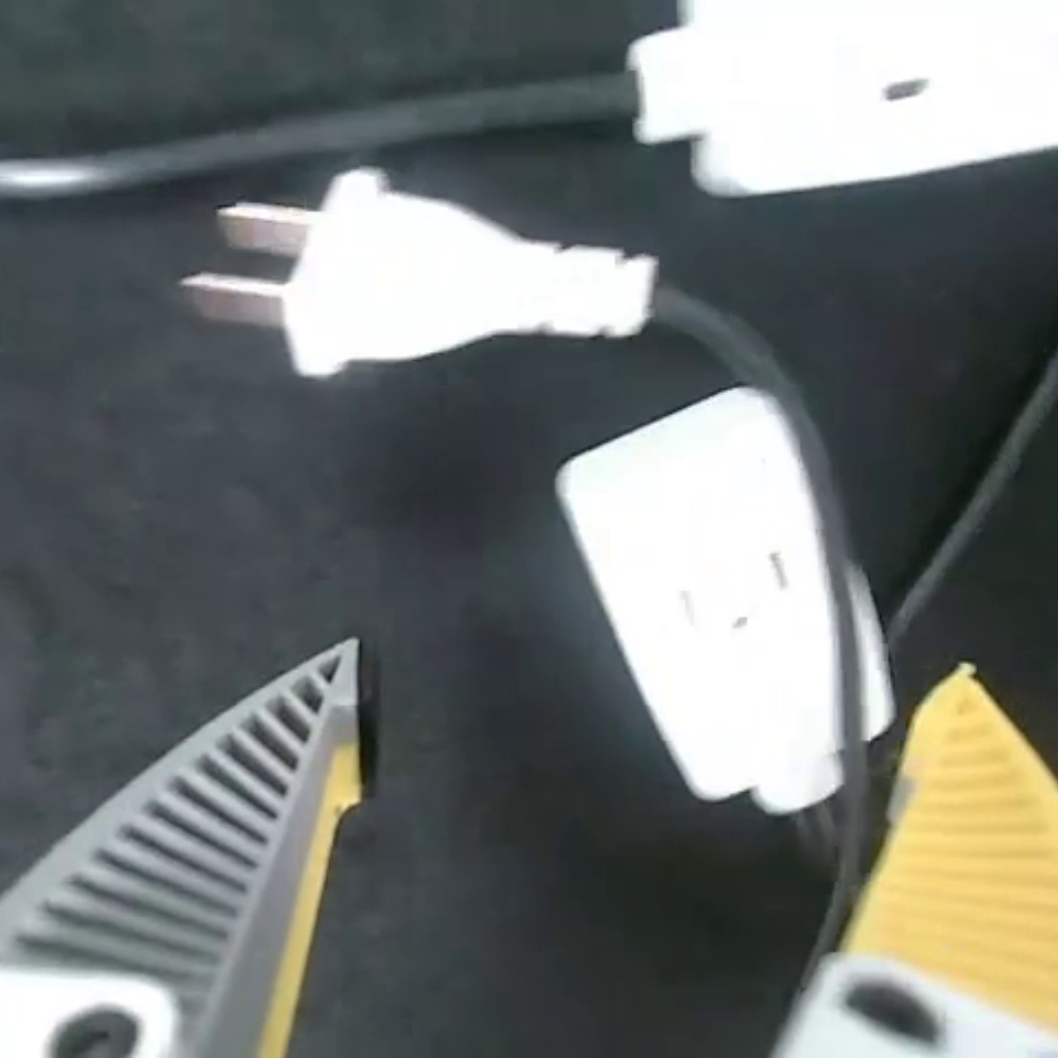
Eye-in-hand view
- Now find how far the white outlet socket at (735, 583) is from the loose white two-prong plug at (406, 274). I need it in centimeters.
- 5.8cm.
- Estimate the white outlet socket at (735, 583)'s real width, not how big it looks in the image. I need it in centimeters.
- 2.8cm.
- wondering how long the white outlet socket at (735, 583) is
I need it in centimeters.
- 5.9cm.
